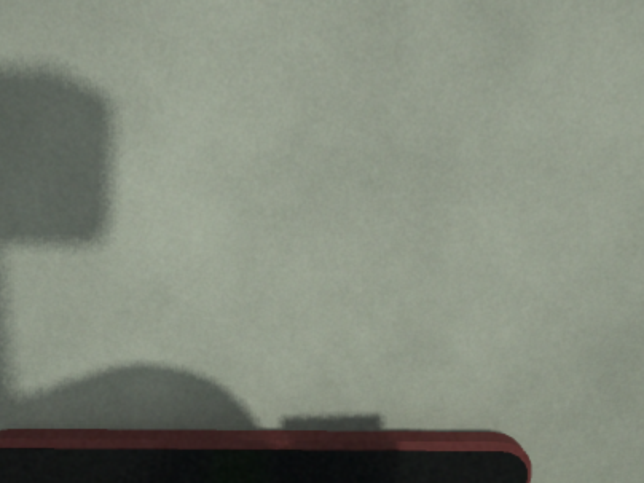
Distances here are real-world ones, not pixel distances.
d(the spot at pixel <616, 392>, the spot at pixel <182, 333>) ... 13 cm
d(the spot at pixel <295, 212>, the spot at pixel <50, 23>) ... 7 cm
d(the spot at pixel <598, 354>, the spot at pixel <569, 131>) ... 6 cm
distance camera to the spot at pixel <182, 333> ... 14 cm
